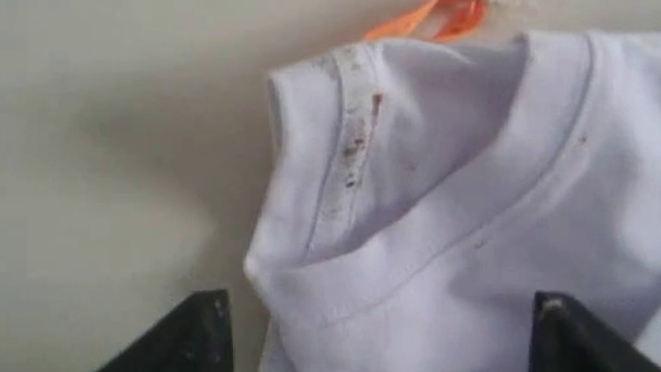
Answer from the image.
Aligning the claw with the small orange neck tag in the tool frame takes 2.7cm right and 4.8cm up.
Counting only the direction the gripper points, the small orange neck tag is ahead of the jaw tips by 11.1cm.
